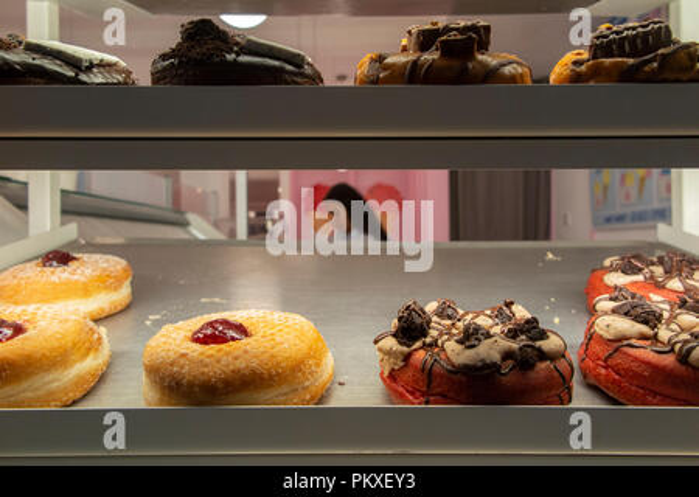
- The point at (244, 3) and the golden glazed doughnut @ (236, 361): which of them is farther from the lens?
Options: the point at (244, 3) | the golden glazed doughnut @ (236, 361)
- the point at (244, 3)
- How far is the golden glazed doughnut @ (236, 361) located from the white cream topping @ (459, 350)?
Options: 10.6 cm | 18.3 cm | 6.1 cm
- 10.6 cm
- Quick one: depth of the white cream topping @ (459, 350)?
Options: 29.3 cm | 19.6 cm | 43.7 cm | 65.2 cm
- 29.3 cm
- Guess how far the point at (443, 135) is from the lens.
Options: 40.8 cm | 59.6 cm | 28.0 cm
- 28.0 cm
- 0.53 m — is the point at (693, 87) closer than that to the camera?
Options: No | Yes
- Yes
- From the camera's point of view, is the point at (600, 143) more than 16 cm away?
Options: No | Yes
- Yes
